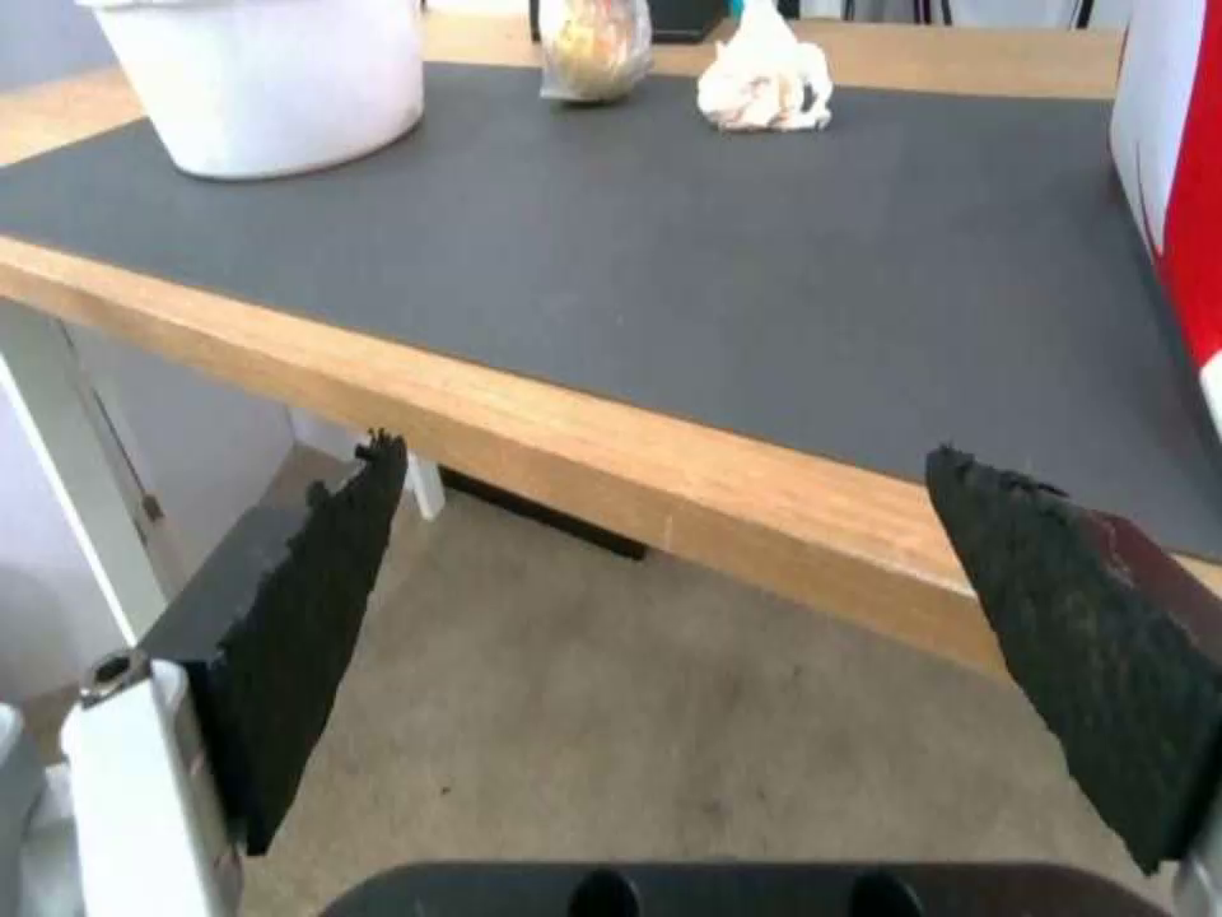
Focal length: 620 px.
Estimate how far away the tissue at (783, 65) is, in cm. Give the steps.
Physical size: about 8.6 cm
Edge pixels: (710, 64), (829, 67)
Size in the image = sqrt((829 - 710)^2 + (67 - 64)^2) = 119 px
Distance = focal length * physical size / size in the image = 620 * 8.6 / 119 = 44.8 cm
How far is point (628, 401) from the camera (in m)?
0.243
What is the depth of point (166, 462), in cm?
117.6
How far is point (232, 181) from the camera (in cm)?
43.0
